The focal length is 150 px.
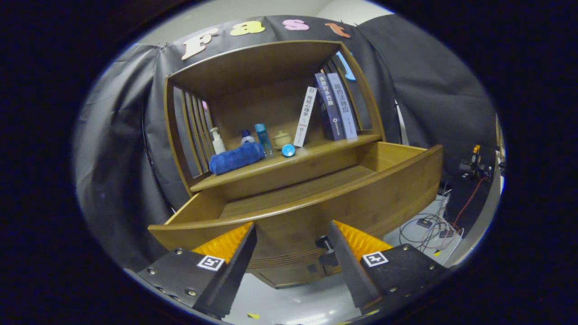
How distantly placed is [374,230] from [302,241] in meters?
0.104

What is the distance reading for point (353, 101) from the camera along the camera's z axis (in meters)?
0.419

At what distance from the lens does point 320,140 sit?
1.860ft

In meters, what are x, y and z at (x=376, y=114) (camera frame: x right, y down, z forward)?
(0.231, -0.173, 0.340)

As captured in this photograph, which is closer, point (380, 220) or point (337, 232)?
point (337, 232)

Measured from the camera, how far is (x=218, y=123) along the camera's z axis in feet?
1.975

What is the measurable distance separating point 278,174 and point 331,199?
354 mm

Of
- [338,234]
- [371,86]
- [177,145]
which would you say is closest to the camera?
[338,234]

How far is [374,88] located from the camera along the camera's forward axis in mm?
735

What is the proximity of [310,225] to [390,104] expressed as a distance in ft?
3.658

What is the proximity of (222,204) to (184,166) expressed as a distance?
0.189 metres

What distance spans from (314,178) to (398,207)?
13.64 inches

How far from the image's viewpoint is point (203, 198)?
0.320 m

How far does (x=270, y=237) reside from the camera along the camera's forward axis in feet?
0.489

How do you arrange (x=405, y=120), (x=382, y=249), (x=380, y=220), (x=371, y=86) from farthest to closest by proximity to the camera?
(x=405, y=120)
(x=371, y=86)
(x=380, y=220)
(x=382, y=249)

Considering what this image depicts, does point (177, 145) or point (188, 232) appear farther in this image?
point (177, 145)

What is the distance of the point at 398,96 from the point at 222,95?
3.906 ft

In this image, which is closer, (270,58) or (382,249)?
(382,249)

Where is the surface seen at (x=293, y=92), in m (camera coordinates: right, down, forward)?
(-0.001, -0.423, 0.628)

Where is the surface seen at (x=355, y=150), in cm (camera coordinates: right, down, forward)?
(22.2, -7.3, 49.8)

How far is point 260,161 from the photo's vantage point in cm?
43.5

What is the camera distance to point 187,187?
0.299m

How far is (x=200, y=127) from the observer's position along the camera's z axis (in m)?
0.462
